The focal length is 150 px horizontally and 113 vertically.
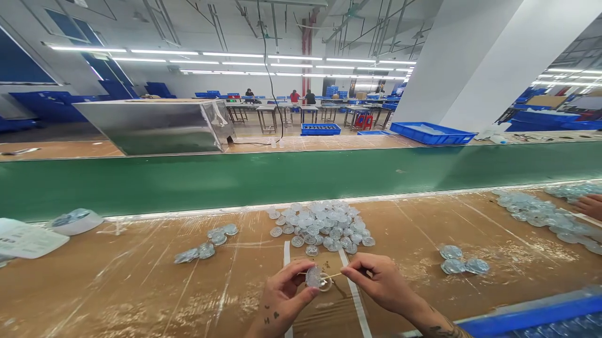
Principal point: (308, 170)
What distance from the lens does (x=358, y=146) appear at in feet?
3.778

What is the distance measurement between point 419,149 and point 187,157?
183.3 cm

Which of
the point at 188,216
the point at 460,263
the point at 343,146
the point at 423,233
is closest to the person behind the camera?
the point at 460,263

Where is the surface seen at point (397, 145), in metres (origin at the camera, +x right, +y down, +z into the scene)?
(0.765, -0.284, 1.272)

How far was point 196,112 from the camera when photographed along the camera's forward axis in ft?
2.732

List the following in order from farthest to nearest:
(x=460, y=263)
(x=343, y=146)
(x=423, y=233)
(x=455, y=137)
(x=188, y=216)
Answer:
(x=455, y=137), (x=343, y=146), (x=188, y=216), (x=423, y=233), (x=460, y=263)

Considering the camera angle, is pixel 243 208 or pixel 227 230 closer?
pixel 227 230

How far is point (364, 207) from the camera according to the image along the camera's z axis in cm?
57.6

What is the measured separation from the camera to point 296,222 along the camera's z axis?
46.1cm

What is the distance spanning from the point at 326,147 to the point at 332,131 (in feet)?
4.235

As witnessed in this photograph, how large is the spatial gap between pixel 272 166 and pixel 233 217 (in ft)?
1.936

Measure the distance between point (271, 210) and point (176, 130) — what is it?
89.0 cm

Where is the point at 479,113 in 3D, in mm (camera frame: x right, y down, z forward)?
(1614, -713, 1390)

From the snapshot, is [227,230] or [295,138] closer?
[227,230]

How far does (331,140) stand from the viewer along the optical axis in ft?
4.246

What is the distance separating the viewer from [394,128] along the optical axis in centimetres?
166.9

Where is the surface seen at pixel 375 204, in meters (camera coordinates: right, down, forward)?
(0.269, 0.185, 0.601)

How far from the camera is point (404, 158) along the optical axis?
4.130 feet

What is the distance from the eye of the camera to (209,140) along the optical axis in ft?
3.197

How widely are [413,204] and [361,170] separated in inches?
24.24

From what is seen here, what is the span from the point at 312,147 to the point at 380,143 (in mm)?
594

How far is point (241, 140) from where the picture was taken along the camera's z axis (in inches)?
51.47
